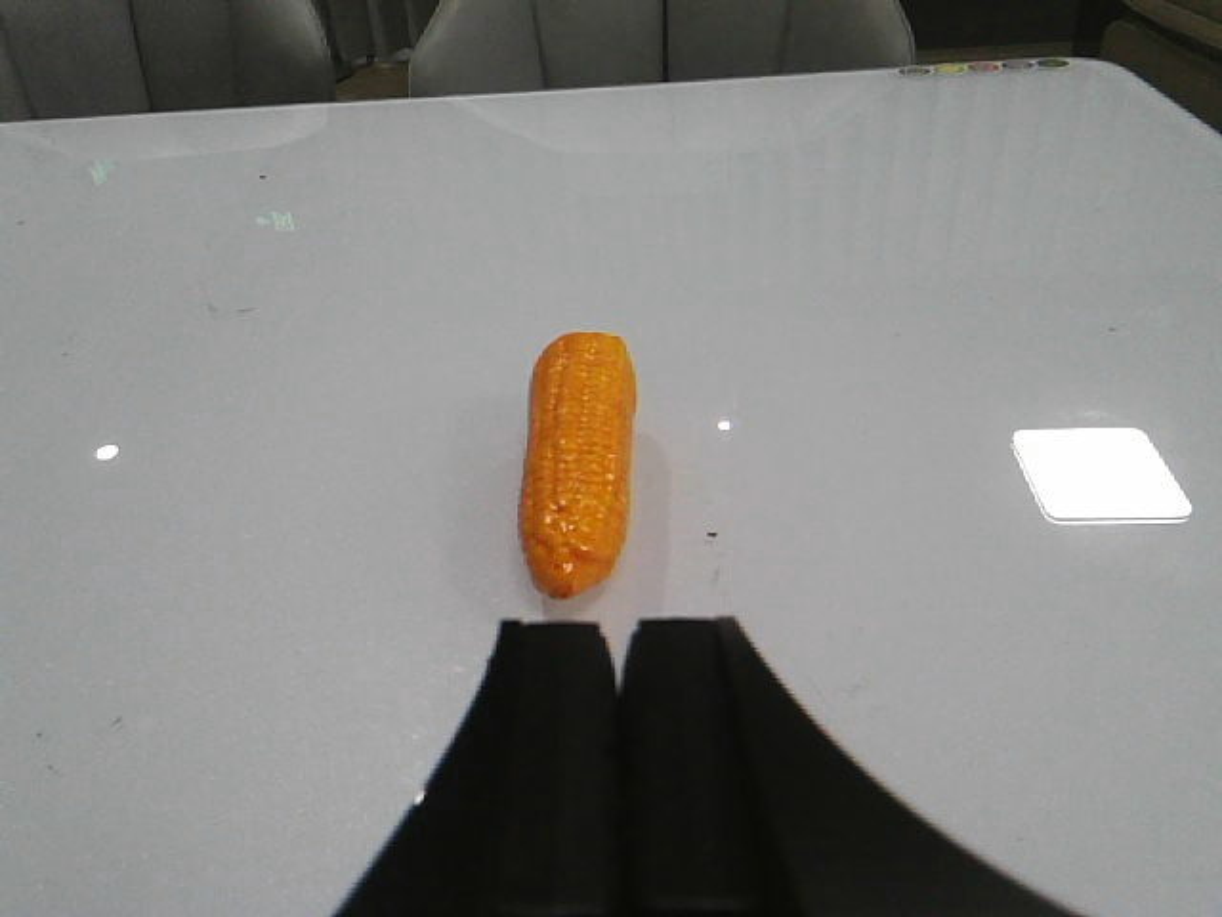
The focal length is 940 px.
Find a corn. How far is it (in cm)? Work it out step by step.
Location: (583, 383)
Edges: (526, 462), (629, 468)
Size in the image = √((629 − 526)² + (468 − 462)²) = 103 px
True size ≈ 3.7 cm
Depth = focal length × true size ÷ size in the image = 940 × 3.7 ÷ 103 = 33.8 cm
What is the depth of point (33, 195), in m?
0.696
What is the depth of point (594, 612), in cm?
32.6
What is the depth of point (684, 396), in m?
0.431
